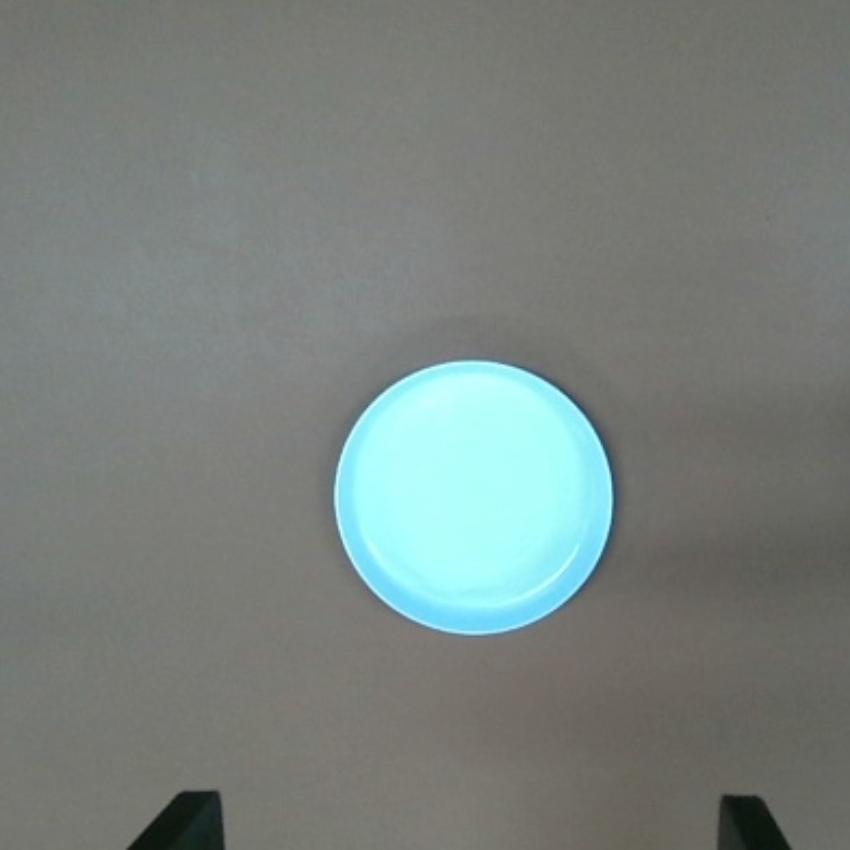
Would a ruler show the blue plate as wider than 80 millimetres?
Yes
